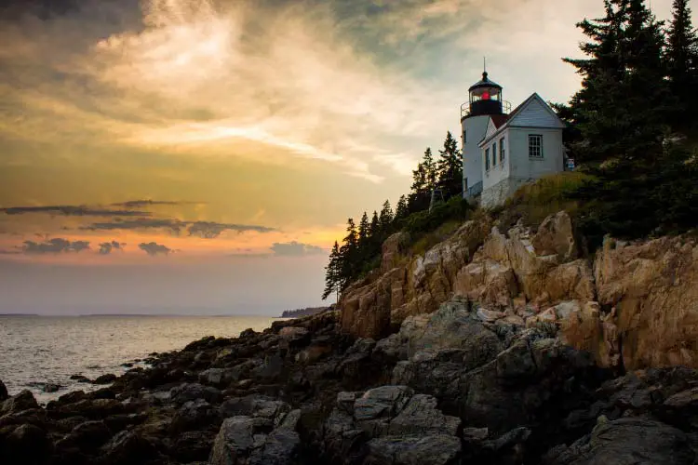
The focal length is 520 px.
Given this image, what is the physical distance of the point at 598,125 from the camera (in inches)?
864

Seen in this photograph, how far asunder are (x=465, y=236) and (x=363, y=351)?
885 centimetres

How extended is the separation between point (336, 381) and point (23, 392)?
12.5 metres

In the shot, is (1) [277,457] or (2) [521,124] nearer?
(1) [277,457]

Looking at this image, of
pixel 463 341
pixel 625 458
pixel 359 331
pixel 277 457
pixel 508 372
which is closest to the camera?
pixel 625 458

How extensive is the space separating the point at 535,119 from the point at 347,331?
17825 millimetres

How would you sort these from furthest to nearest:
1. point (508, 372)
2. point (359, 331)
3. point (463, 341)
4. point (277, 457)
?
point (359, 331)
point (463, 341)
point (508, 372)
point (277, 457)

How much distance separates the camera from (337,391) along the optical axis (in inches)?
902

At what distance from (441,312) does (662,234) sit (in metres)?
10.0

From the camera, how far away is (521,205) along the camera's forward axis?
28.7 m

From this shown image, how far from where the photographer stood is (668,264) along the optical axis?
17609 mm

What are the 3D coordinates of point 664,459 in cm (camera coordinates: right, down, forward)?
(648, 468, 1066)

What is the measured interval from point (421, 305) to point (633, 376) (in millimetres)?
13092

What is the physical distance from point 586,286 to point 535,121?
15105 mm

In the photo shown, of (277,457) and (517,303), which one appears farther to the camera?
(517,303)

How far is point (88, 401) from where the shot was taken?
2161 cm

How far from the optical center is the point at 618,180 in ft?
71.5

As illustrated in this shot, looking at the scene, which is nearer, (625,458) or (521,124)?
(625,458)

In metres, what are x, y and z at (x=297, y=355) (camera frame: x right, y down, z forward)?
(-2.95, 7.05, 29.64)

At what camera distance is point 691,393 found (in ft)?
45.0

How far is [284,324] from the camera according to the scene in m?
47.6

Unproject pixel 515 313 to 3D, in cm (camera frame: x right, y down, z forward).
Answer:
(727, 356, 2267)

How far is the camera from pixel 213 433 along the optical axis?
17.2m
